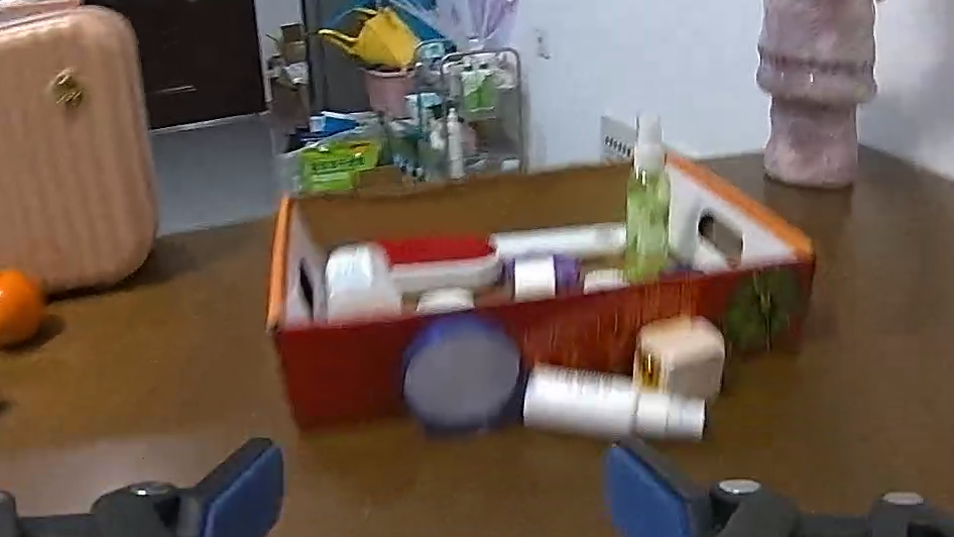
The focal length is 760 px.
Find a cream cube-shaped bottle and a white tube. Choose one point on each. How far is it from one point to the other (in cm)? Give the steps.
Cream cube-shaped bottle: at (681, 355), depth ≈ 39.1 cm
White tube: at (603, 406), depth ≈ 38.3 cm
Gap in the image plane ≈ 5.1 cm
Depth gap = 39.1 - 38.3 = 0.8 cm
Distance = √(gap in the image plane² + depth gap²) = √(5.1² + 0.8²) = 5.2 cm
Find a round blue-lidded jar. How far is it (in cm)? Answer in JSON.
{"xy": [459, 376], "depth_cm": 39.4}
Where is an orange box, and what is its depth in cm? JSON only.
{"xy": [351, 370], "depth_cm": 39.7}
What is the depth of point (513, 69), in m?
2.20
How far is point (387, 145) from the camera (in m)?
2.90
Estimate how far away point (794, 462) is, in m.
0.36
